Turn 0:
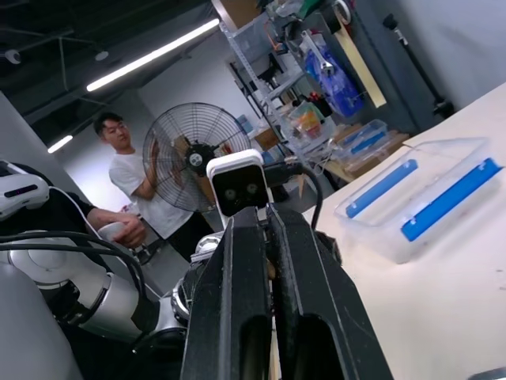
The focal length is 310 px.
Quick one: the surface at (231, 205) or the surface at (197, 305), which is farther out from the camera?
The surface at (231, 205).
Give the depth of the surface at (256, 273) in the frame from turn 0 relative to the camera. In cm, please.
6.3 cm.
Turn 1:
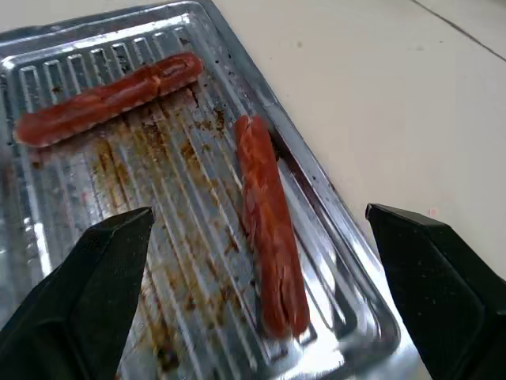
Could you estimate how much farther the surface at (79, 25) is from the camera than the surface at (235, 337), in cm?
7.7 cm.
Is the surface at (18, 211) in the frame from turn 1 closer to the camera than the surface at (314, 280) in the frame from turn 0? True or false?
False.
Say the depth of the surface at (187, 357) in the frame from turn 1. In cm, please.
12.8 cm.
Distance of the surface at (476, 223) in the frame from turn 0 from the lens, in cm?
38.3 cm.
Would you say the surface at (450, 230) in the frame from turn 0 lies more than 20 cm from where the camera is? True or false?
True.
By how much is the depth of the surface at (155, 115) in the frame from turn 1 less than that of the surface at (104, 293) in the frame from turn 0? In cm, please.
13.1 cm.
